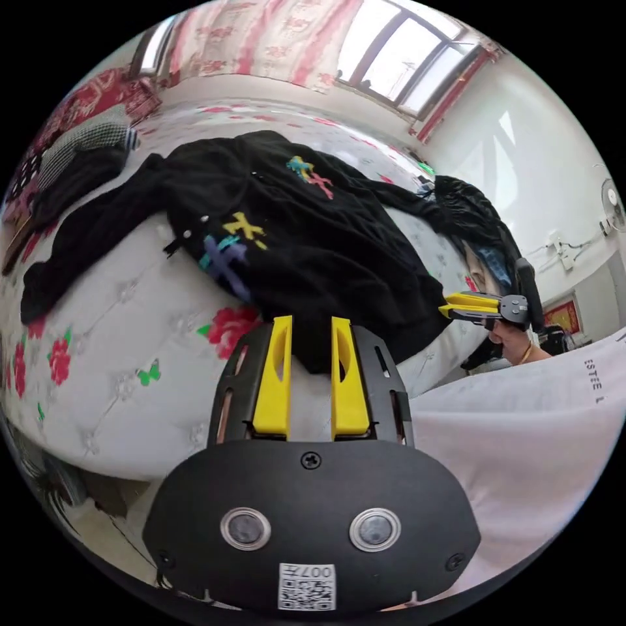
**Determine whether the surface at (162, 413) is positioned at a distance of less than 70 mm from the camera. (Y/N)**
N

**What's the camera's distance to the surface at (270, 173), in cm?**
34.1 cm

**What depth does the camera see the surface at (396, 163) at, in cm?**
92.1 cm

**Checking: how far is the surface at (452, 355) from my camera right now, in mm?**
375 mm

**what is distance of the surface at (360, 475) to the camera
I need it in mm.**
42 mm

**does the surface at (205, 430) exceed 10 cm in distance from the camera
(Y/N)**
Y

